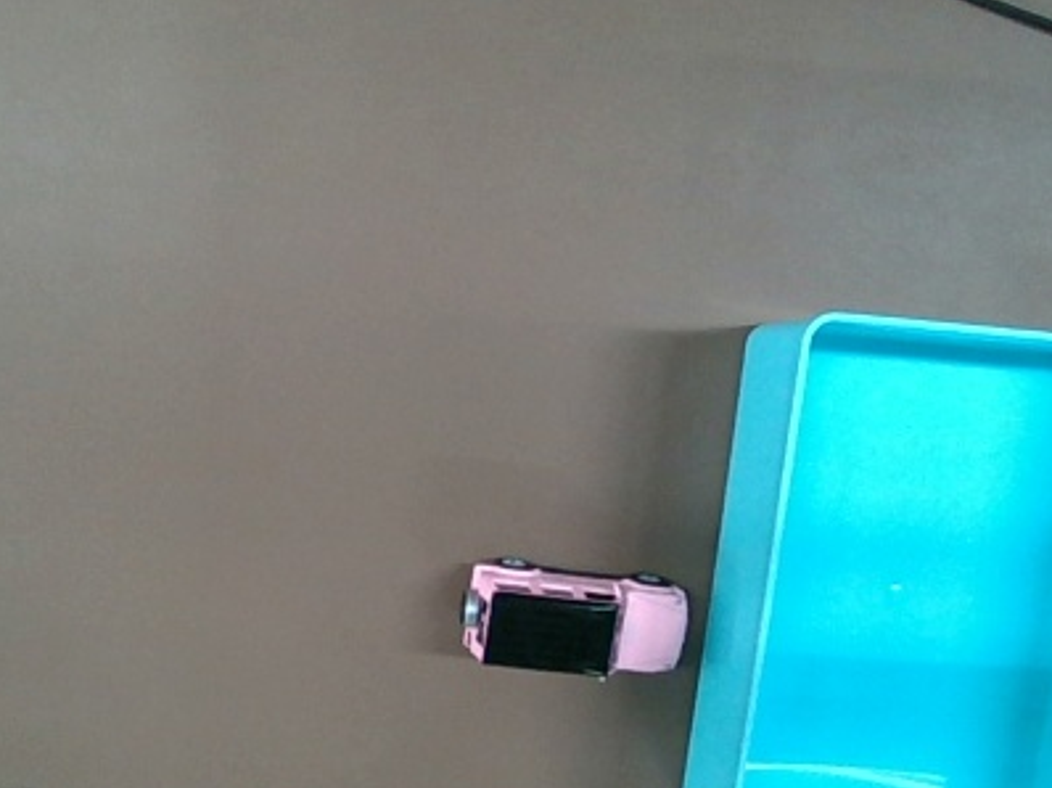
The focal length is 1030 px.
Prompt: If you read the photo like a line of Hebrew text, does the turquoise bin at [984, 527] come before or after the middle?
Response: Before

Prompt: Is a leftward sweep from the image centre the one that risks meeting the turquoise bin at [984, 527]?
Response: No

